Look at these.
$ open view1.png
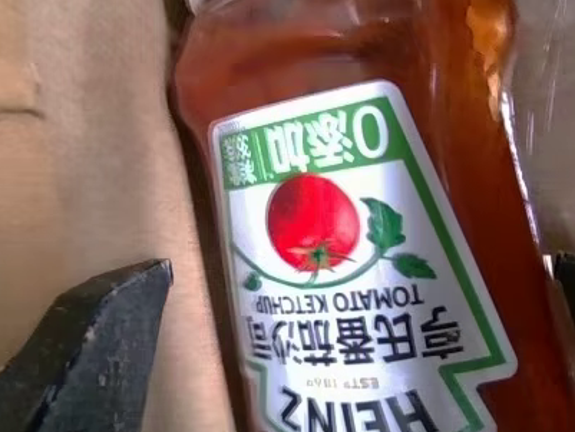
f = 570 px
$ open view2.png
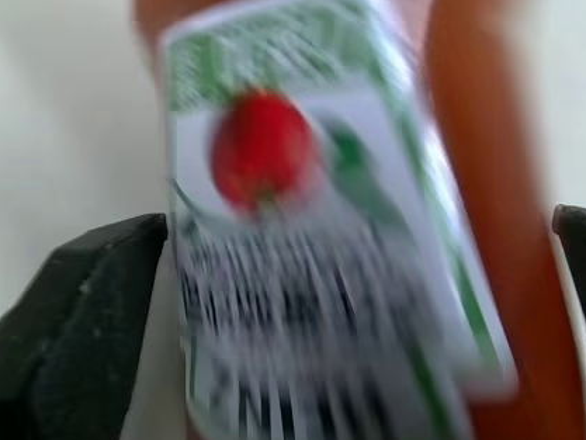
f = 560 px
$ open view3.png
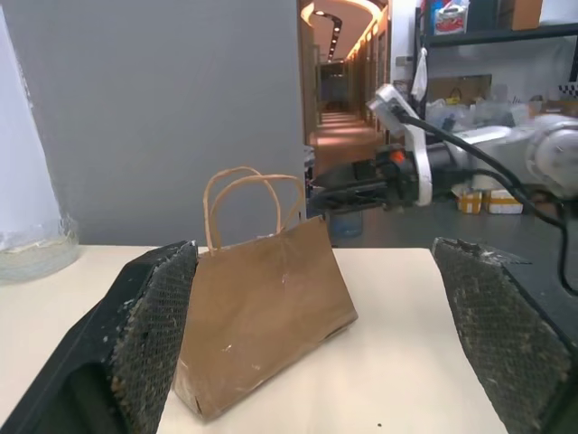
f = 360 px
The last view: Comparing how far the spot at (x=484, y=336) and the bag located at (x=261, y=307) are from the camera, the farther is the bag located at (x=261, y=307).
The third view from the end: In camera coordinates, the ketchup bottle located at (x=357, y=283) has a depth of 9.3 centimetres.
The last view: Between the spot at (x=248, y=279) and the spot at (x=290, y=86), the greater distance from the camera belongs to the spot at (x=290, y=86).
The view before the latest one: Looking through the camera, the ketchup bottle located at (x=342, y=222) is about 7.5 centimetres away.
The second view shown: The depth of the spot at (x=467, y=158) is 7.4 centimetres.
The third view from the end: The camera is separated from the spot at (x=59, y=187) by 9.4 centimetres.
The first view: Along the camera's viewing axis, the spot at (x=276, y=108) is 9.4 centimetres out.
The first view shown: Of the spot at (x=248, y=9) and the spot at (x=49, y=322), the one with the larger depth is the spot at (x=248, y=9).
